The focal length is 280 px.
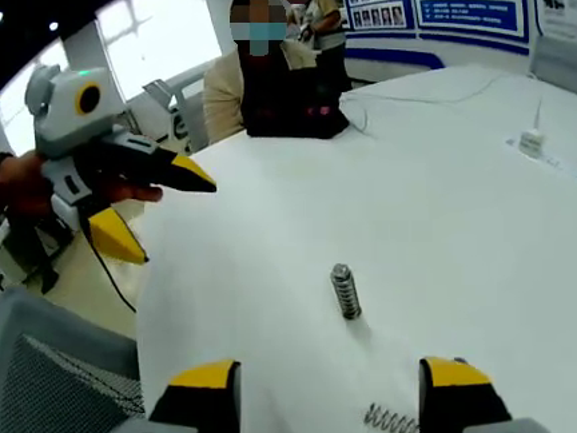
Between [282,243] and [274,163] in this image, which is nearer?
[282,243]

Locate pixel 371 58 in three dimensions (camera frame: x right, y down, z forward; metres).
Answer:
(0.963, -1.996, 2.996)

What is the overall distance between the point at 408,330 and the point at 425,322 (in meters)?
0.016

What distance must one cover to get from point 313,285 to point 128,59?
4.575m

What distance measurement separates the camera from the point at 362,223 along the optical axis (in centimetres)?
29.7

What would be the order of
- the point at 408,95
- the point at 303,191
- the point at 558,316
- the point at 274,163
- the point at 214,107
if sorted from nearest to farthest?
the point at 558,316 < the point at 303,191 < the point at 274,163 < the point at 408,95 < the point at 214,107

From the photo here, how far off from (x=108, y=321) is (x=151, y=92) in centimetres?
164.8

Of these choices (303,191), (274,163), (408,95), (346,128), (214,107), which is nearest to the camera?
(303,191)

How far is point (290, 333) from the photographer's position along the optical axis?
0.221 metres

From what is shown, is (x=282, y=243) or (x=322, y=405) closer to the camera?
(x=322, y=405)

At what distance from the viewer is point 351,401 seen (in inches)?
6.35

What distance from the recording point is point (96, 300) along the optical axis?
1621mm

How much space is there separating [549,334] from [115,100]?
4.743m

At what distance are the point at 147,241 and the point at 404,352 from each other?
39.1 cm

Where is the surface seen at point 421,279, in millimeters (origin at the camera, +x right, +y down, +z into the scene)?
(114, 55, 220)

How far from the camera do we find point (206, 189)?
0.238 meters

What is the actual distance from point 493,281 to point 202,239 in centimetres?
33.9

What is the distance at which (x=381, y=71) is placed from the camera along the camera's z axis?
2.972 meters

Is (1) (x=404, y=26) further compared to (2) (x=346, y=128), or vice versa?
(1) (x=404, y=26)

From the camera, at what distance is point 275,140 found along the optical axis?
553 mm

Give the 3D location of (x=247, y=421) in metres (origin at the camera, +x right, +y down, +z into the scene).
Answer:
(-0.037, 0.152, 0.169)

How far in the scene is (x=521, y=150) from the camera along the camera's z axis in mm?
307

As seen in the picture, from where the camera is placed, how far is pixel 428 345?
0.571 ft
